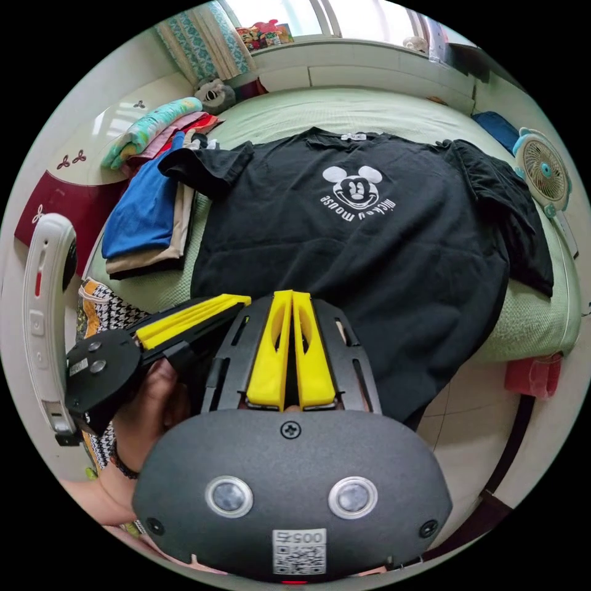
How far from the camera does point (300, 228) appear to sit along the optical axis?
0.258 m

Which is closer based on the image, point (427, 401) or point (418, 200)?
point (427, 401)

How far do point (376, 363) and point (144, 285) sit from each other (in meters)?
0.516

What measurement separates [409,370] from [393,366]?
0.022 meters

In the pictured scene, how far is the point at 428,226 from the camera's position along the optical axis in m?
0.214

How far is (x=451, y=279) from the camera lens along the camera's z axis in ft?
0.614

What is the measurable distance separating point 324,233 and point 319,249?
0.028m

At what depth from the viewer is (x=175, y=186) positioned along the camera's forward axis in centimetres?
27.8

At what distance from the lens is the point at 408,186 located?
0.241 m

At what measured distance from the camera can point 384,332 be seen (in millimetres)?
197

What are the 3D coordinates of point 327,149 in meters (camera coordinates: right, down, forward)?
(0.069, -0.345, 0.308)

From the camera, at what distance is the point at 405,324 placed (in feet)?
0.628

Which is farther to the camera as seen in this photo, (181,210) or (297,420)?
(181,210)

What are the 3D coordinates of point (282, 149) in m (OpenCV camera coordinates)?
(-0.038, -0.376, 0.336)

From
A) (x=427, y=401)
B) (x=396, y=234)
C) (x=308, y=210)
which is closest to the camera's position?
(x=427, y=401)

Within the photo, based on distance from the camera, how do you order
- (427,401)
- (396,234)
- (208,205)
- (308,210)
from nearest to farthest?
(427,401), (396,234), (308,210), (208,205)

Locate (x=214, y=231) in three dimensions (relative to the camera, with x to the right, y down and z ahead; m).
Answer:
(-0.164, -0.133, 0.301)

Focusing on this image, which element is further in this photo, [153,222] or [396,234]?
[153,222]

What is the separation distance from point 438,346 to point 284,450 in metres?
0.225

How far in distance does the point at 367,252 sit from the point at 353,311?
0.085 metres

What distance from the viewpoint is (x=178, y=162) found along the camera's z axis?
0.235 m

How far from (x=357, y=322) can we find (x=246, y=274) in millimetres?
180

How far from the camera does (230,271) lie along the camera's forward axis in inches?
10.78
